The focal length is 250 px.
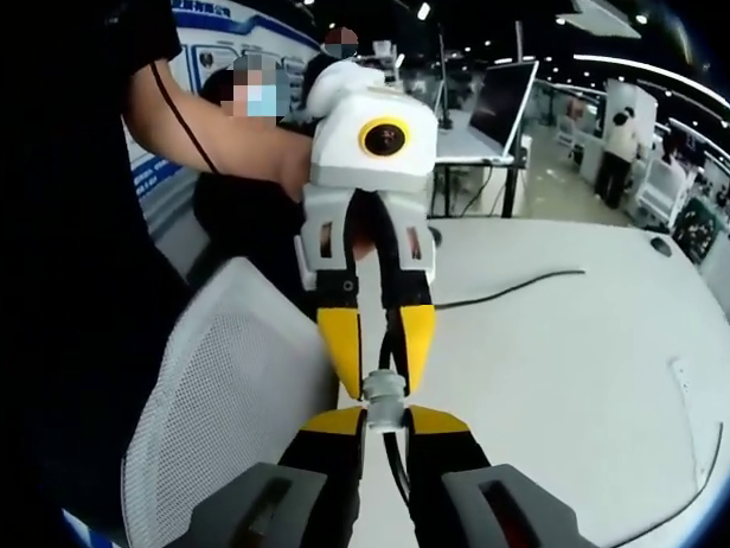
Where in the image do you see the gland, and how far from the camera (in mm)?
[385, 399], 105 mm

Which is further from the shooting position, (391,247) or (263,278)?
(263,278)

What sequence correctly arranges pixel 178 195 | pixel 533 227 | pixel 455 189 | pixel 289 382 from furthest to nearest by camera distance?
pixel 455 189
pixel 178 195
pixel 533 227
pixel 289 382

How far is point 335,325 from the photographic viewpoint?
124mm

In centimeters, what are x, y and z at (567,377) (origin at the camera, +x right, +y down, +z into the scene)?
(26.6, 13.4, 23.0)

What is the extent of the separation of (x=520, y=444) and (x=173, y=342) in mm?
382

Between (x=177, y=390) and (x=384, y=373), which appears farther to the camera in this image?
(x=177, y=390)

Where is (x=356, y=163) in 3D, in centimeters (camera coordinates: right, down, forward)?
(-0.6, -6.5, 13.7)

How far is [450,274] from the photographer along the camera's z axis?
41.0cm

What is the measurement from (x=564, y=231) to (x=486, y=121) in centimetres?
34.6

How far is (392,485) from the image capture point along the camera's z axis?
18.7cm

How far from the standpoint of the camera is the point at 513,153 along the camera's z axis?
0.481 meters

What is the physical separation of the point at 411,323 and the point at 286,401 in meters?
0.232

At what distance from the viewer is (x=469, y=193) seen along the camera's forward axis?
2118 mm

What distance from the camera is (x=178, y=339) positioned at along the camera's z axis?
0.194m

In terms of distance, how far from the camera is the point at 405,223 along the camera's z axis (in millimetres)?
157

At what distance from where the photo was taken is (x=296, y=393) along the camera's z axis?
0.953 feet

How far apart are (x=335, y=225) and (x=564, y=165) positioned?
4596 millimetres
